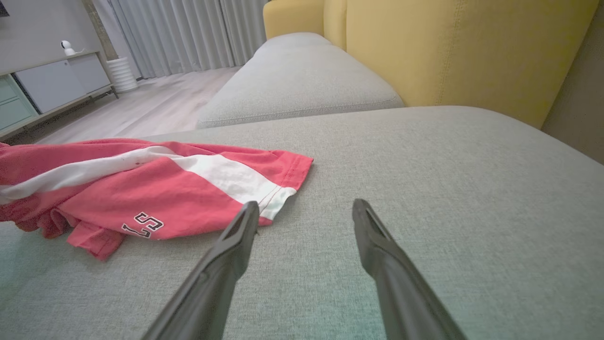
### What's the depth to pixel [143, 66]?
Maybe 339.6 cm.

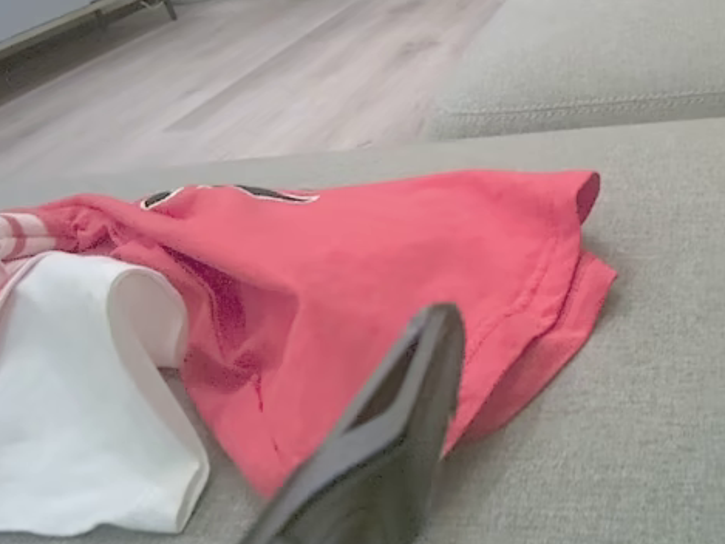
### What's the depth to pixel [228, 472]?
Maybe 26.6 cm.

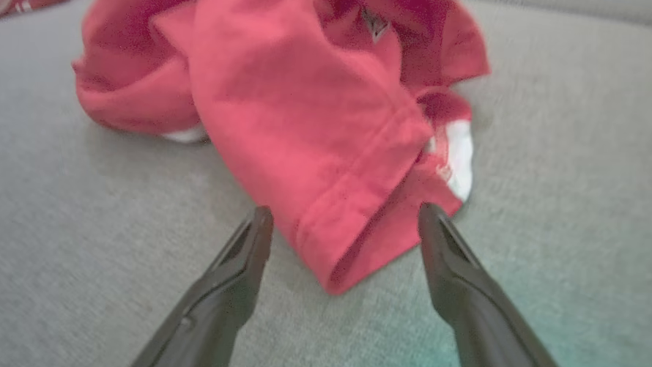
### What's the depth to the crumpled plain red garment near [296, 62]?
Maybe 13.7 cm.

